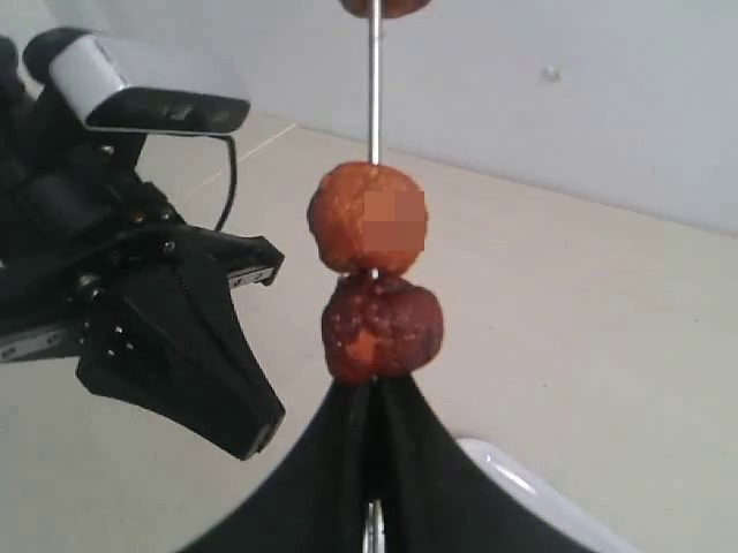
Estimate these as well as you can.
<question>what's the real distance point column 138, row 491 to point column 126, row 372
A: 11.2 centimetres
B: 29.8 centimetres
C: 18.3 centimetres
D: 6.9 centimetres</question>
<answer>B</answer>
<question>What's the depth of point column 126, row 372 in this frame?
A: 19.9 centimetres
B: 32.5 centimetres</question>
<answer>A</answer>
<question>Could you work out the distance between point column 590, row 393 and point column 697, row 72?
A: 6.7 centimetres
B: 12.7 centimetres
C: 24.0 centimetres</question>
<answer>C</answer>
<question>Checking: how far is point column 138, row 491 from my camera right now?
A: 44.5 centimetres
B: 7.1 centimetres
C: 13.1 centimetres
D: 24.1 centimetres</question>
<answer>A</answer>
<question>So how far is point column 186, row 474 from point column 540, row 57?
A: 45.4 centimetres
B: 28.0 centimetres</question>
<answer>A</answer>
